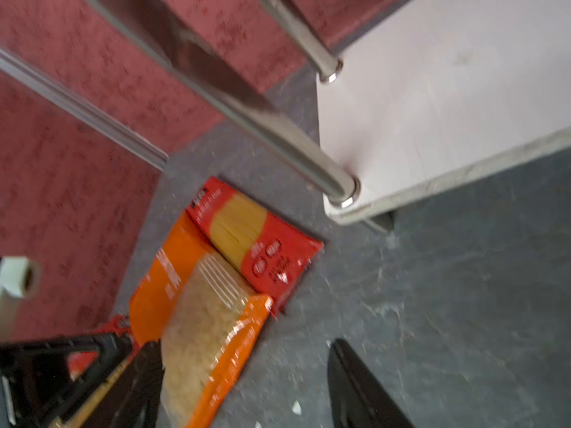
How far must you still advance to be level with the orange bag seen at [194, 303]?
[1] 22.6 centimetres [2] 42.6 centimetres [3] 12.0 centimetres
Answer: [1]
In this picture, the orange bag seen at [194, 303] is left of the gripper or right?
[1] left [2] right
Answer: [1]
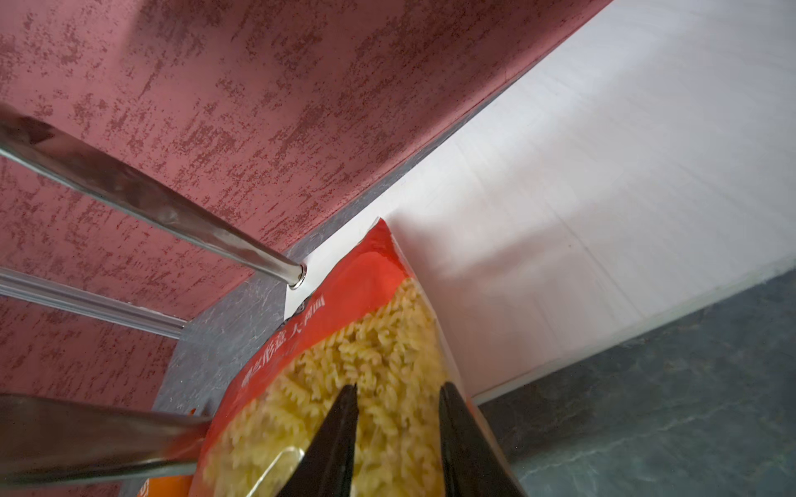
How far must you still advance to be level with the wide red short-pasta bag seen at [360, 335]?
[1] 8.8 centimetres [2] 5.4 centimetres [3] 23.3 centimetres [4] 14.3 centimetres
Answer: [2]
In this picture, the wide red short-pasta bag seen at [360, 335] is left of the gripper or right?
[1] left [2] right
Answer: [1]
